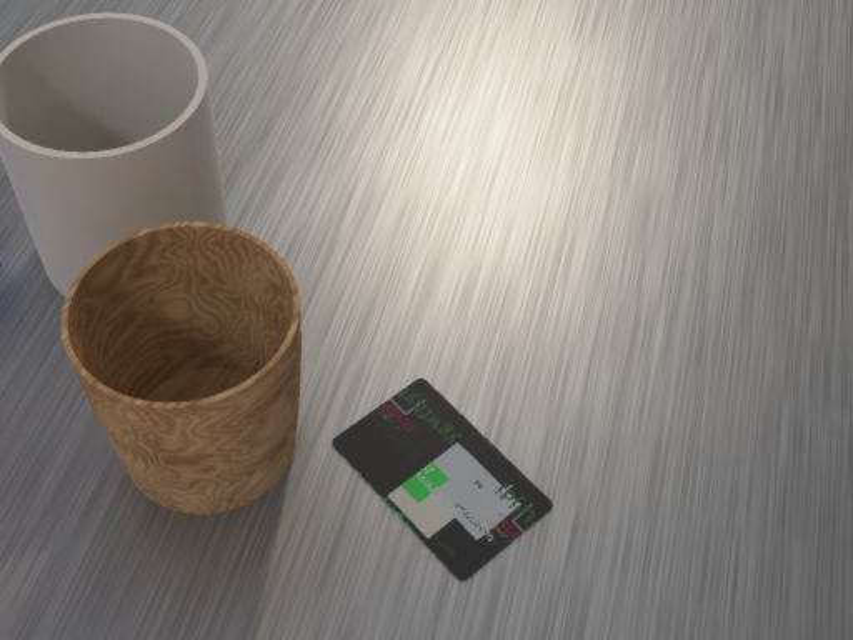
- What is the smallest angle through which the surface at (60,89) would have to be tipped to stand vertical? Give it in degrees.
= 0
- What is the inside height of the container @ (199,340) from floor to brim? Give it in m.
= 0.089
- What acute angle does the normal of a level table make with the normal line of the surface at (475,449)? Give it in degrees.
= 0
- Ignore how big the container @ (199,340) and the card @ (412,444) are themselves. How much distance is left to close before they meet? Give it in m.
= 0.016
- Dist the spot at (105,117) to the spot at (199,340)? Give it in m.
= 0.129
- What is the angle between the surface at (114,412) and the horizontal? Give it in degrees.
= 88
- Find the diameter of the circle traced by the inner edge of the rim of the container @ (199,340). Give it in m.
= 0.082
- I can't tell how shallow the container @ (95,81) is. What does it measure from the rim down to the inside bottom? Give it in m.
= 0.098
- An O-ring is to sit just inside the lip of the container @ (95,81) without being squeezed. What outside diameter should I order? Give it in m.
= 0.085
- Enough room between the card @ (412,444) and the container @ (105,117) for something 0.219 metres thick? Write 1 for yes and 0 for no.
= 0
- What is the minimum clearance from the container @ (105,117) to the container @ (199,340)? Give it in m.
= 0.032
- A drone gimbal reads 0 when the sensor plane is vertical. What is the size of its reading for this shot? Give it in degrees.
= 53
